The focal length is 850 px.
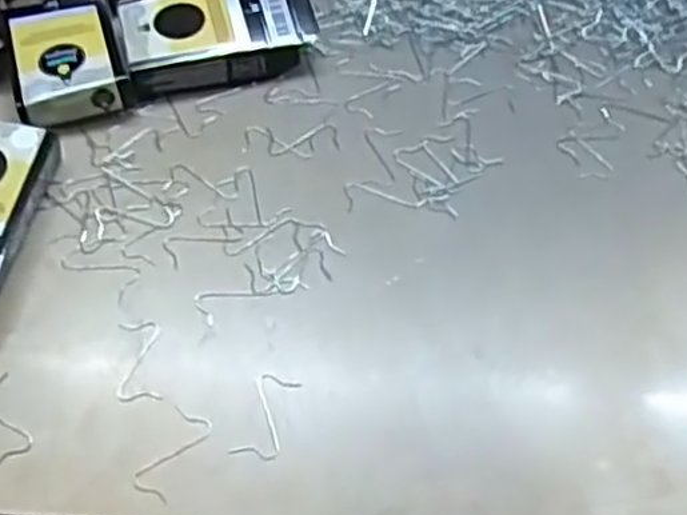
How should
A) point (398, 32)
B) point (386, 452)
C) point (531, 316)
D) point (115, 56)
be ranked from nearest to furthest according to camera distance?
point (386, 452) → point (531, 316) → point (115, 56) → point (398, 32)

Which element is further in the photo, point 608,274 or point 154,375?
point 608,274

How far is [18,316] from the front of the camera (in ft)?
1.16

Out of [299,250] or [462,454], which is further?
[299,250]

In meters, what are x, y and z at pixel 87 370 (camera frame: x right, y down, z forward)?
(-0.105, 0.046, 0.343)

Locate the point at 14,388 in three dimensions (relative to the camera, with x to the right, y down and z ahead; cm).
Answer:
(-13.3, 5.3, 33.7)

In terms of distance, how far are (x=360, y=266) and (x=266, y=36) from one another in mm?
136

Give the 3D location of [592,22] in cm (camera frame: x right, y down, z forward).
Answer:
(13.4, -12.7, 46.8)

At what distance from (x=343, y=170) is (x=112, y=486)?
0.18 metres

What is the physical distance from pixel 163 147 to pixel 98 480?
0.17m

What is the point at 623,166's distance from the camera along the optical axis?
0.42m

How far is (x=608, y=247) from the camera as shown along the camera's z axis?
1.279 feet

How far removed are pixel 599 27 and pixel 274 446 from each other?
0.29 m

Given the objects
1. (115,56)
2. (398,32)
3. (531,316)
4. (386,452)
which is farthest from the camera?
(398,32)

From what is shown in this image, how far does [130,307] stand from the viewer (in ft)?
1.18

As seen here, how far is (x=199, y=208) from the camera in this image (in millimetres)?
392

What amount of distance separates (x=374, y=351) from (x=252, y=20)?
0.19 m

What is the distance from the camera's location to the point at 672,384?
0.35 metres

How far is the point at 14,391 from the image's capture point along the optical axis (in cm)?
33.7

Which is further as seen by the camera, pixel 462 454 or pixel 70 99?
pixel 70 99

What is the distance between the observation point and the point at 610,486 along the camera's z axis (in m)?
0.33

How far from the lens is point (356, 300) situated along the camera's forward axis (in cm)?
36.7

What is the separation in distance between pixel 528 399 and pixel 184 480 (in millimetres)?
138
